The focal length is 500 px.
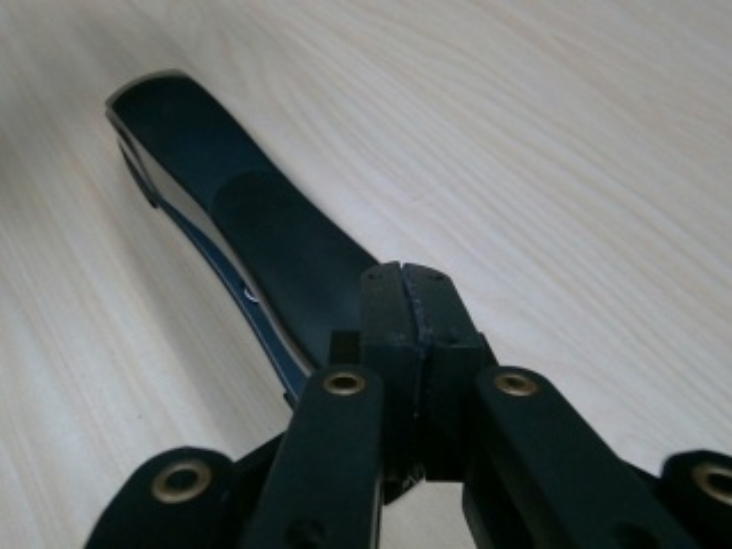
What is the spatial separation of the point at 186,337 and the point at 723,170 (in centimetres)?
30.3

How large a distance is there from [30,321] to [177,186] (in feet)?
0.36

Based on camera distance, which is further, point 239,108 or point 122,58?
point 122,58

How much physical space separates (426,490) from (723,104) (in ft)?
0.95

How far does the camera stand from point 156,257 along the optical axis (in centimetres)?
25.7

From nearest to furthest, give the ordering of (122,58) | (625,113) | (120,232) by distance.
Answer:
(120,232)
(625,113)
(122,58)

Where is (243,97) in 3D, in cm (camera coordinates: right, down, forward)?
(-7.7, -11.1, 30.9)

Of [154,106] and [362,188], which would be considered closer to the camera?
[154,106]

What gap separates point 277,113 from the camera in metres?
0.30

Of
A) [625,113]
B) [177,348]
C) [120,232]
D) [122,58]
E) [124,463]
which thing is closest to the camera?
[124,463]

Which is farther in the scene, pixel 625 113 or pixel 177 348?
pixel 625 113

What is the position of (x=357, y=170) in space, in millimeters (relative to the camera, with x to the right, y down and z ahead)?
(-5, -59, 282)

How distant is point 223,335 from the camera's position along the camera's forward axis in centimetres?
23.7

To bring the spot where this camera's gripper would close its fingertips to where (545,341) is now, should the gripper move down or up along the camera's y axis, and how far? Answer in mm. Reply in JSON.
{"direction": "down", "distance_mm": 25}

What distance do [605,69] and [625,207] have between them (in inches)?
4.22

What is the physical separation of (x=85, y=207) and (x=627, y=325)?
0.29m

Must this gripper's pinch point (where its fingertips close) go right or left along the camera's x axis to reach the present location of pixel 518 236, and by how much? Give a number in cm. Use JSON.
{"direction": "right", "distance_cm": 7.2}

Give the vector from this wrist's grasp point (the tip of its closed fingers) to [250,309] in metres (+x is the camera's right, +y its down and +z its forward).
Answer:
(-0.060, 0.010, 0.115)

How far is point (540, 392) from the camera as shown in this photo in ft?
0.23

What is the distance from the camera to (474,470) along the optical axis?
74 millimetres

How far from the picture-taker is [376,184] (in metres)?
0.28

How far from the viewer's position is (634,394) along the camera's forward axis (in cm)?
22.2

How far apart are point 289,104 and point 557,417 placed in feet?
0.92

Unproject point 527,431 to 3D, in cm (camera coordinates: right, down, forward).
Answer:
(2.0, 1.9, 6.2)

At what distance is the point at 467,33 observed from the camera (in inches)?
13.19

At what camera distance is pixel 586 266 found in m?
0.25

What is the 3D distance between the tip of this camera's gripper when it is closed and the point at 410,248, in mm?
148
